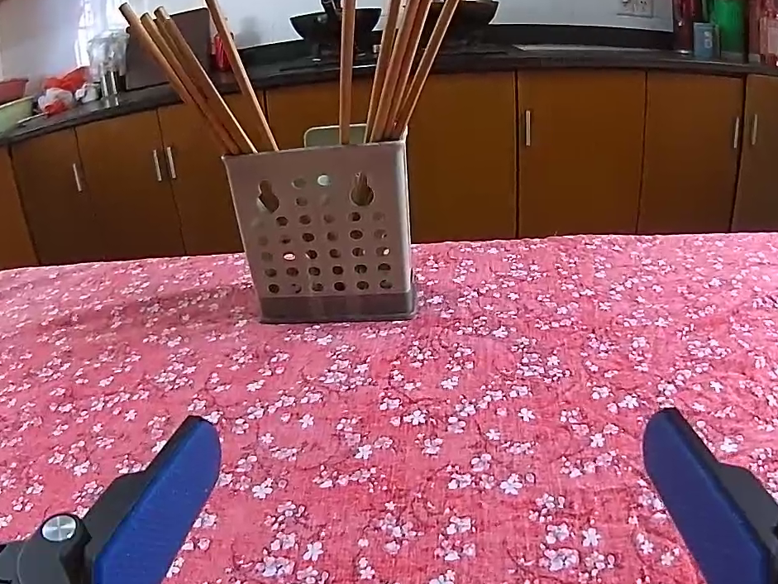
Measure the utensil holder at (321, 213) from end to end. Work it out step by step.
True size ≈ 15.5 cm
Opposite edges: (312, 129), (326, 321)
Size in pixels = √((326 − 312)² + (321 − 129)²) = 193 px
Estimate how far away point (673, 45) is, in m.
1.820
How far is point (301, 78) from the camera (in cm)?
140.5
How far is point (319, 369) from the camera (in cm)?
34.3
